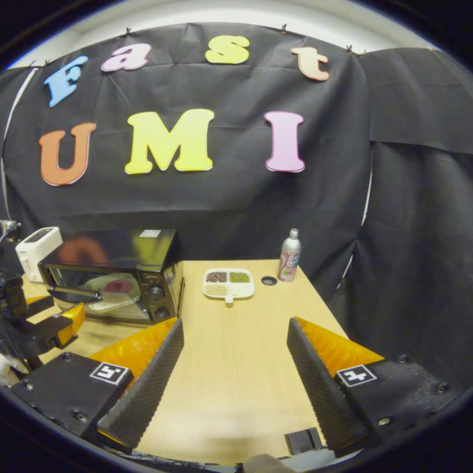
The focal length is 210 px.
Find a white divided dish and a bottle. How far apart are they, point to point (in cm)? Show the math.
White divided dish: pixel (229, 291), depth ~ 59.9 cm
Bottle: pixel (290, 248), depth ~ 61.4 cm
Difference across the image ~ 23.0 cm
Depth difference = 61.4 - 59.9 = 1.5 cm
Total distance = sqrt(difference across the image**2 + depth difference**2) = sqrt(23.0**2 + 1.5**2) = 23.0 cm
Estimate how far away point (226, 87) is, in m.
0.598
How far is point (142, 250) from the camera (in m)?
0.444
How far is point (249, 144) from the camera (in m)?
0.697
